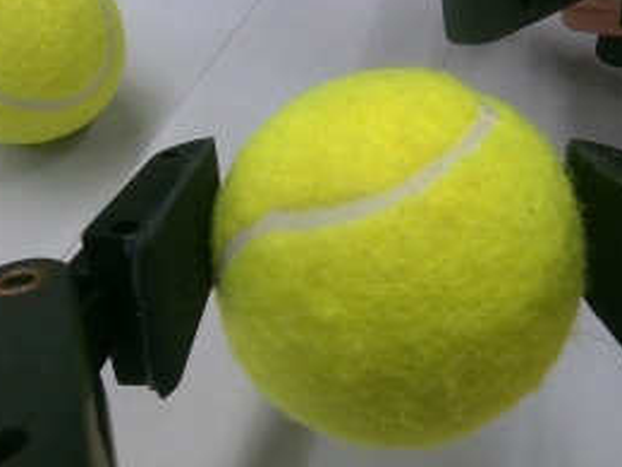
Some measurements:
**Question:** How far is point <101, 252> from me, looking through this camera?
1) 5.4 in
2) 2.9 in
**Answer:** 2) 2.9 in

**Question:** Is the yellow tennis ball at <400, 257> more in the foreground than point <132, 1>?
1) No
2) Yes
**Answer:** 2) Yes

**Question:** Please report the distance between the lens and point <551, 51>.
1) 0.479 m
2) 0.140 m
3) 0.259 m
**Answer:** 3) 0.259 m

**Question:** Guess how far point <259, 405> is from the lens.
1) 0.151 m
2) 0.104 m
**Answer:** 1) 0.151 m

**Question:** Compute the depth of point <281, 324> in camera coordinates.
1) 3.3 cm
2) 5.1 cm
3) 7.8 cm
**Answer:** 3) 7.8 cm

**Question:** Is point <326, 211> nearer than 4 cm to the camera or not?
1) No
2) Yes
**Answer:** 1) No

